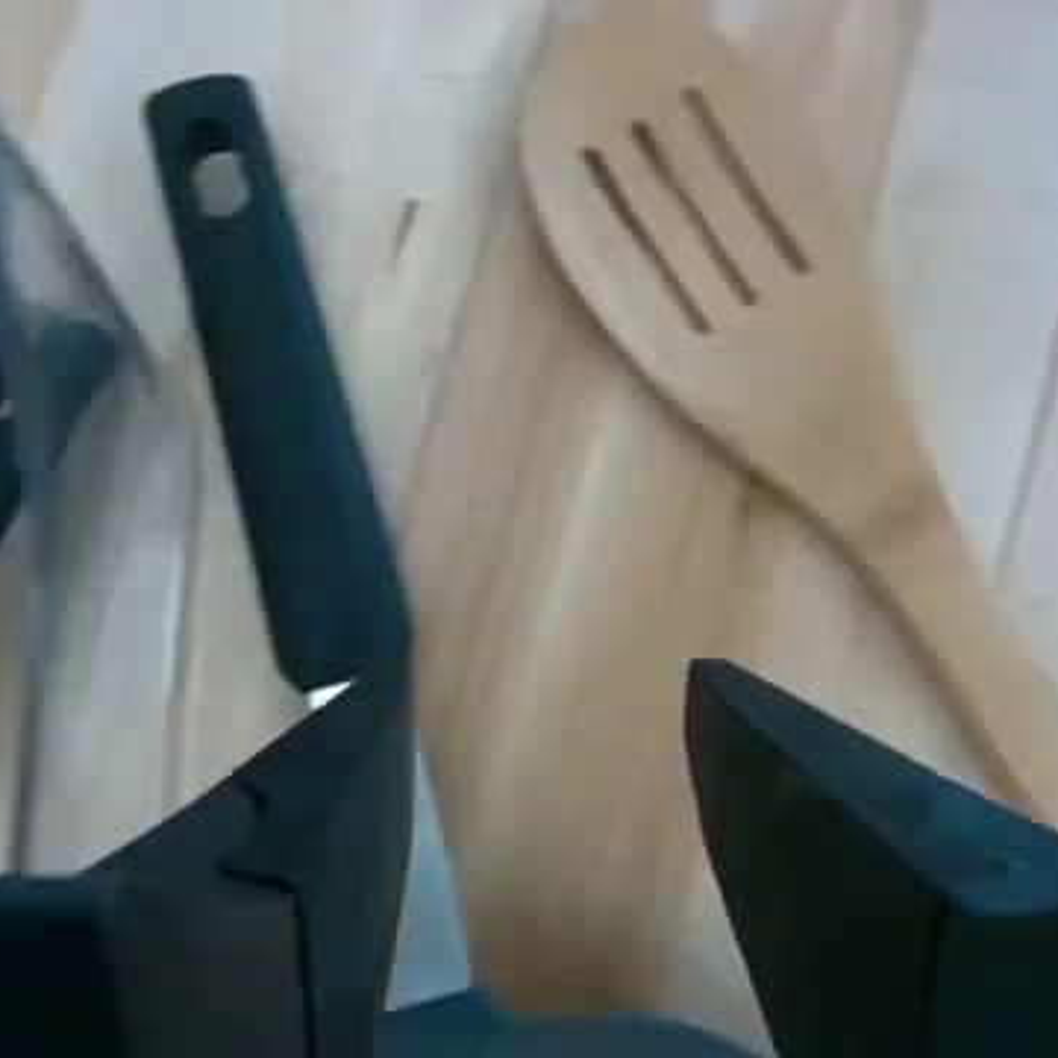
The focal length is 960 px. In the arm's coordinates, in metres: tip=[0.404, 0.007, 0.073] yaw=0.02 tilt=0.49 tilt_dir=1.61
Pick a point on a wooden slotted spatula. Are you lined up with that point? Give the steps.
Wooden slotted spatula: pixel (697, 233)
Going straight down, the gripper lands at: (530, 689)
Offset right in the image: about 0.035 m
Offset up in the image: about 0.092 m
Image right, in the arm's axes = (cos(yaw), sin(yaw)) = (cos(0.02), sin(0.02)) = (1.000, 0.020)
Image up, in the arm's axes = (-sin(yaw), cos(yaw)) = (-0.020, 1.000)
Move = offset right * image right + offset up * image up = 0.035 * (1.000, 0.020) + 0.092 * (-0.020, 1.000) = (0.033, 0.093) m
Target = tip + move = (0.404, 0.007) + (0.033, 0.093) = (0.437, 0.100) m
Distance to move = sqrt(0.033^2 + 0.093^2) = 0.099 m
Lined up (within 0.02 m)? 0.099 >= 0.02, so no
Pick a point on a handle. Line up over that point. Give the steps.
Handle: pixel (301, 471)
Going straight down, the gripper lands at: (530, 689)
Offset right in the image: about -0.043 m
Offset up in the image: about 0.041 m
Image right, in the arm's axes = (cos(yaw), sin(yaw)) = (cos(0.02), sin(0.02)) = (1.000, 0.020)
Image up, in the arm's axes = (-sin(yaw), cos(yaw)) = (-0.020, 1.000)
Move = offset right * image right + offset up * image up = -0.043 * (1.000, 0.020) + 0.041 * (-0.020, 1.000) = (-0.044, 0.040) m
Target = tip + move = (0.404, 0.007) + (-0.044, 0.040) = (0.360, 0.047) m
Distance to move = sqrt((-0.044)^2 + 0.040^2) = 0.059 m
Lined up before the move (within 0.02 m)? 0.059 >= 0.02, so no
